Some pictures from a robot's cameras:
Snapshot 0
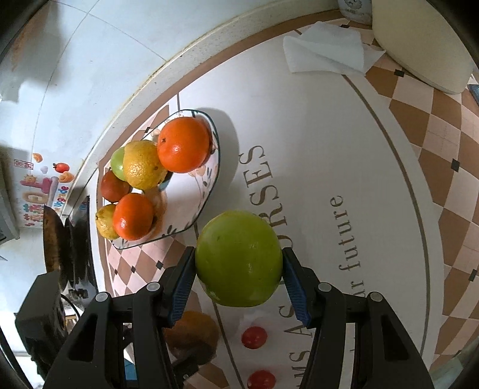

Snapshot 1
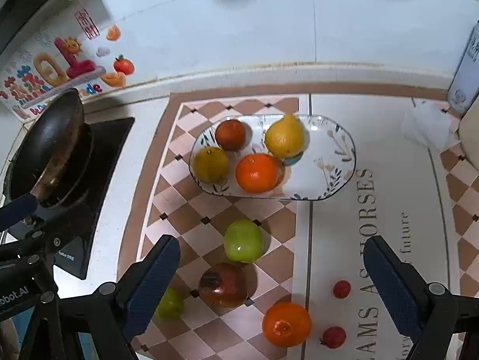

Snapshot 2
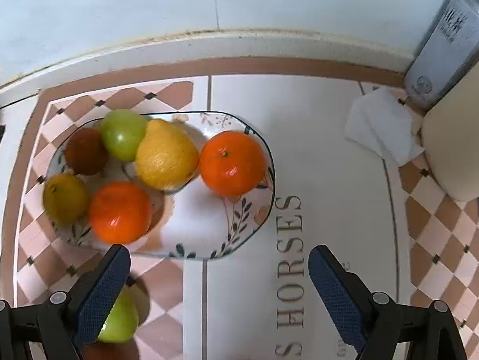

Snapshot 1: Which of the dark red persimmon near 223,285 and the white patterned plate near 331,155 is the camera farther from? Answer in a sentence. Of the pair the dark red persimmon near 223,285 and the white patterned plate near 331,155, the one farther out is the white patterned plate.
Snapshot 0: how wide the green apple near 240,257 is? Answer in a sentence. The width of the green apple near 240,257 is 4.9 cm.
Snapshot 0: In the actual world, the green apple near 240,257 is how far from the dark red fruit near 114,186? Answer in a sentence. In the real scene, the green apple near 240,257 and the dark red fruit near 114,186 are separated by 25.8 cm, point to point.
